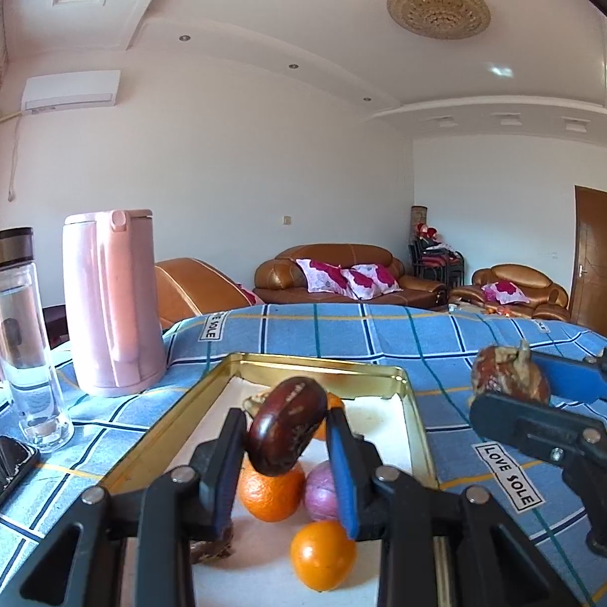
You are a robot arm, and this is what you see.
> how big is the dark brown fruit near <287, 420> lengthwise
Around 3.9cm.
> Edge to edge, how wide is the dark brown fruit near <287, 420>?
Around 2.2cm.
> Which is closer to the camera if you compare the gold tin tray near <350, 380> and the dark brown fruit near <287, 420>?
The dark brown fruit.
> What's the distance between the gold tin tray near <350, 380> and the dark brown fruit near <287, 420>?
Around 23.3cm.
